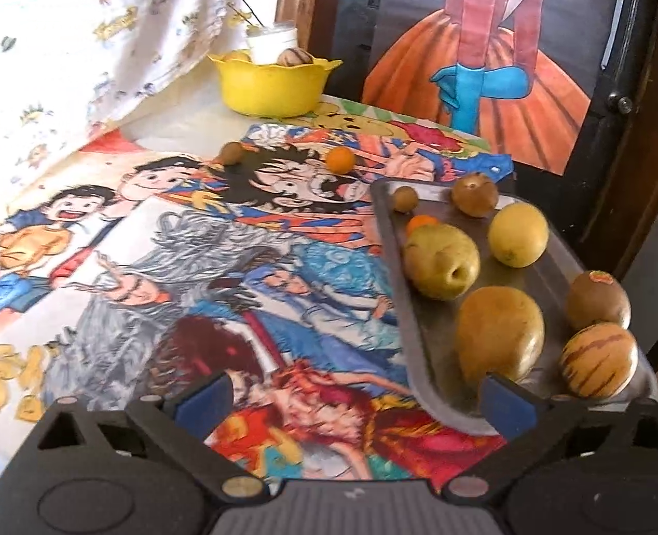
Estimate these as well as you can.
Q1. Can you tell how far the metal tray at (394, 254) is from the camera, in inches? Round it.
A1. Close to 11 inches.

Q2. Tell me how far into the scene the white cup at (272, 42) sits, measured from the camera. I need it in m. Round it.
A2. Maybe 0.51 metres.

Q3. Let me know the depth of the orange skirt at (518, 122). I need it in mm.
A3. That's 868 millimetres.

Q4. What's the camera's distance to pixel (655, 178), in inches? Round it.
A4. It's roughly 25 inches from the lens.

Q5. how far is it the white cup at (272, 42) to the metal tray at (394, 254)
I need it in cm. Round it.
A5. I'd say 42 centimetres.

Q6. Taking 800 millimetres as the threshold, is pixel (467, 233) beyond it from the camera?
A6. No

